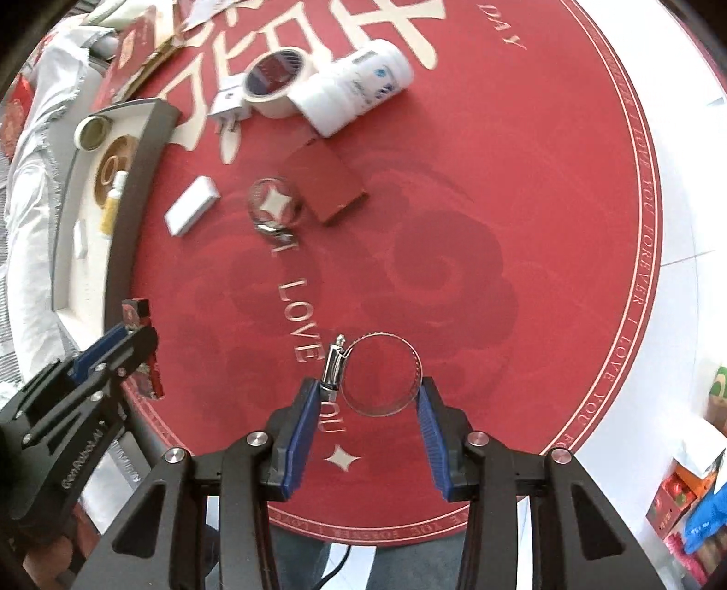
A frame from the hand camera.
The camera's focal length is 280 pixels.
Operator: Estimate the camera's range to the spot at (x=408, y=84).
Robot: Estimated at 14.2 cm.
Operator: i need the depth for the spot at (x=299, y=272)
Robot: Maybe 18.2 cm.
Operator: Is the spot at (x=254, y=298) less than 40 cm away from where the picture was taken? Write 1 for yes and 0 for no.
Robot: 1
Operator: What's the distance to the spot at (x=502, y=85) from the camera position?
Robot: It's about 14.3 cm away.
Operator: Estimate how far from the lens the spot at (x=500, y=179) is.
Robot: I'd say 15.3 cm.
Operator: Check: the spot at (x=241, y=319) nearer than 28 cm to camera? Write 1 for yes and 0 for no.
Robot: 1
